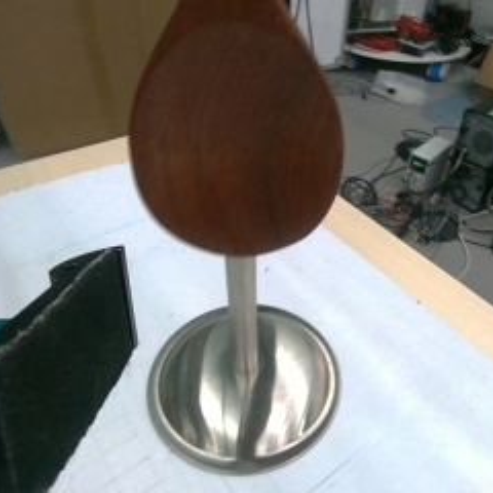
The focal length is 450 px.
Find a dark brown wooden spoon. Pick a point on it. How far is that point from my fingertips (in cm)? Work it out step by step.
Where the fingertips would meet: pixel (329, 271), depth: about 11.2 cm
Dark brown wooden spoon: pixel (237, 128), depth: about 14.9 cm
Forward = object depth - fingertip depth = 14.9 - 11.2 = 3.7 cm
Right of the fingertips: about -2.8 cm
Down from the fingertips: about -4.6 cm
Distance = sqrt(forward^2 + right^2 + down^2) = sqrt(3.7^2 + (-2.8)^2 + (-4.6)^2) = 6.5 cm
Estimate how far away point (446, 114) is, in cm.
238.7
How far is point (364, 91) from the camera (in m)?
2.568
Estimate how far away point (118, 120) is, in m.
1.907
